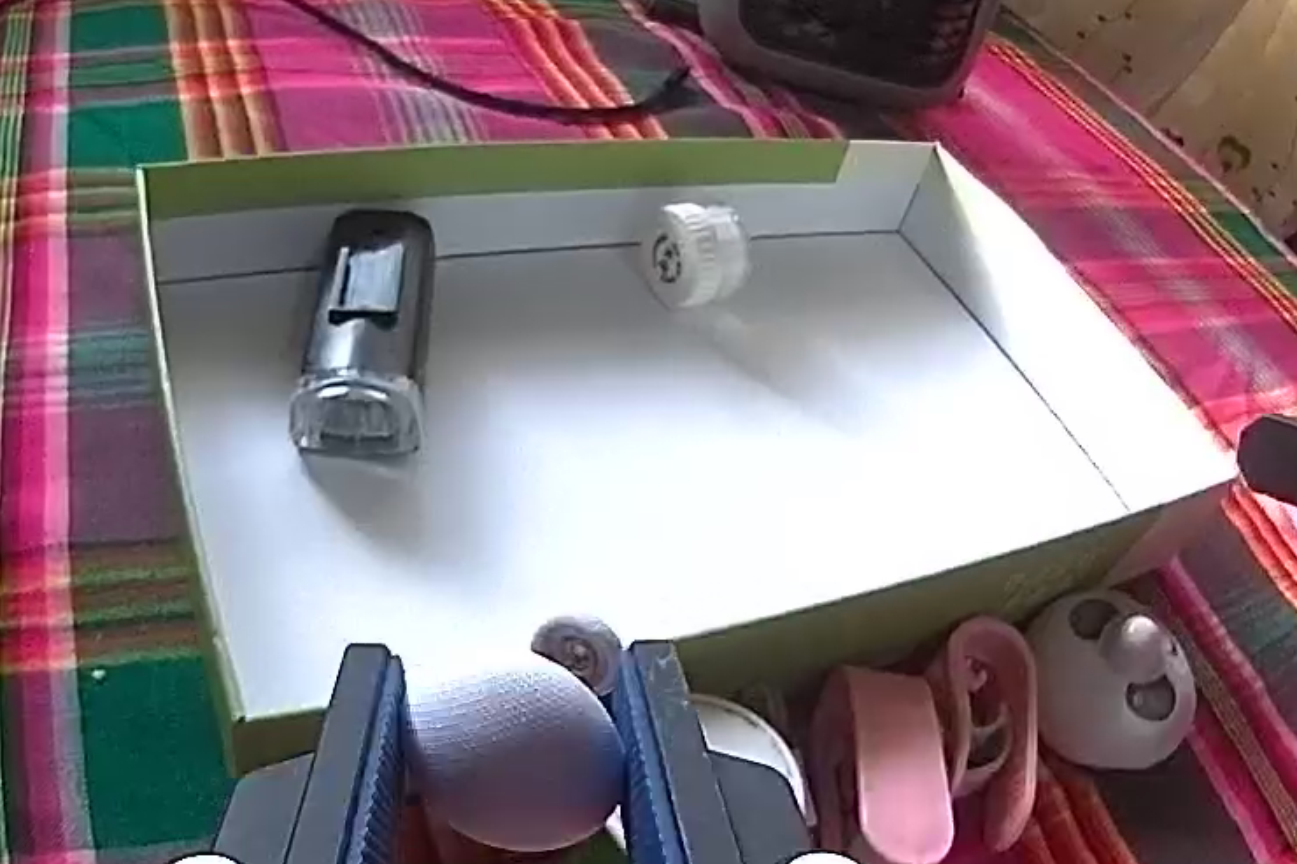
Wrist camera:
### If the torch at (358,330) drifted to the right in the image and the cap at (689,254) didn't move, would the two get closer horizontally?
Yes

### Reading the image from left to right, which do you come to first, the cap at (689,254) or the torch at (358,330)?
The torch

